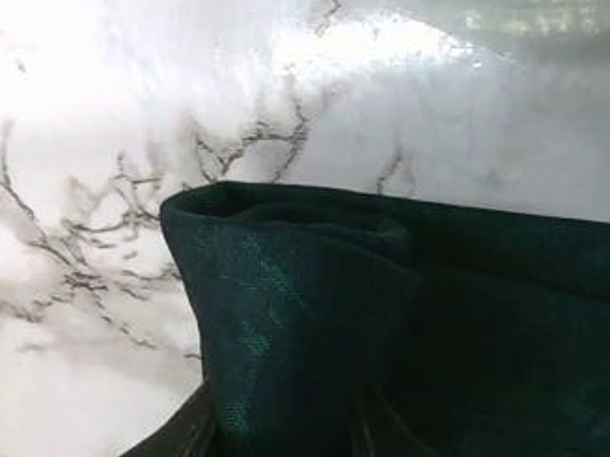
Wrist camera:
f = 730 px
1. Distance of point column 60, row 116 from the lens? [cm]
roughly 20.1 cm
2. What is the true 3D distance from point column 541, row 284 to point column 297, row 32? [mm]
roughly 78 mm
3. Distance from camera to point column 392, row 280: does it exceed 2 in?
yes
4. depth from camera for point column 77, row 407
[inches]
roughly 8.6 in
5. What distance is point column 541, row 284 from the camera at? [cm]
roughly 15.3 cm
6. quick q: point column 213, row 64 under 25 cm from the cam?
yes
